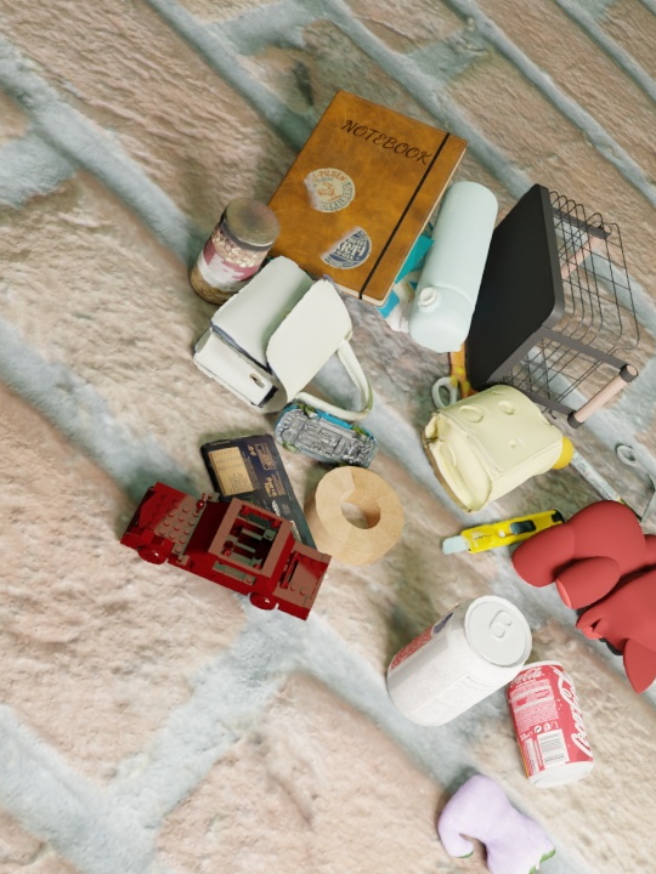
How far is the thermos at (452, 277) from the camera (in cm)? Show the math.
Opposite edges: (477, 182), (430, 350)
True size across the line of sight: about 19.0 cm
Apparent size = sqrt((477 - 430)^2 + (350 - 182)^2) = 174 px
Focal length: about 1110 px
Depth = focal length * true size / apparent size = 1110 * 19.0 / 174 = 121.2 cm
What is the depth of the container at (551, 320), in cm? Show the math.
Opposite edges: (571, 198), (571, 426)
True size across the line of sight: about 26.3 cm
Apparent size = 426 - 198 = 228 px
Depth = focal length * true size / apparent size = 1110 * 26.3 / 228 = 128.0 cm
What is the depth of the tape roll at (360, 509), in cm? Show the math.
Opposite edges: (354, 466), (354, 566)
True size across the line of sight: about 9.6 cm
Apparent size = 566 - 466 = 100 px
Depth = focal length * true size / apparent size = 1110 * 9.6 / 100 = 106.6 cm
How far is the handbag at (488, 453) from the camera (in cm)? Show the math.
Opposite edges: (443, 378), (504, 496)
True size across the line of sight: about 14.0 cm
Apparent size = sqrt((504 - 443)^2 + (496 - 378)^2) = 133 px
Depth = focal length * true size / apparent size = 1110 * 14.0 / 133 = 116.8 cm
